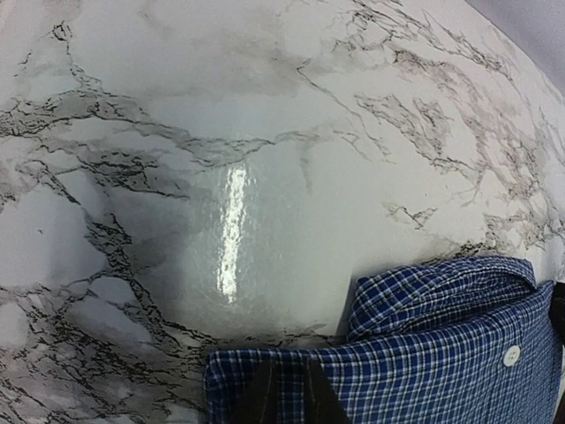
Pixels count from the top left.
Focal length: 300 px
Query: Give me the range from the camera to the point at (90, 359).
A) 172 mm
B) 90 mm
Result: B
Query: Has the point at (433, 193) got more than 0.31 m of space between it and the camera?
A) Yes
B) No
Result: B
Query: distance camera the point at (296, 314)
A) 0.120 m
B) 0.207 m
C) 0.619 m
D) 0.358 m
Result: A
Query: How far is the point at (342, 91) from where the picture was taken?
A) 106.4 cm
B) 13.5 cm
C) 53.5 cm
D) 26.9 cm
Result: B
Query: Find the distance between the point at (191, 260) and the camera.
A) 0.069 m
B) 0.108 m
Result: B
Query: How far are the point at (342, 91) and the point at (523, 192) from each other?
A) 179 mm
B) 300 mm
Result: A
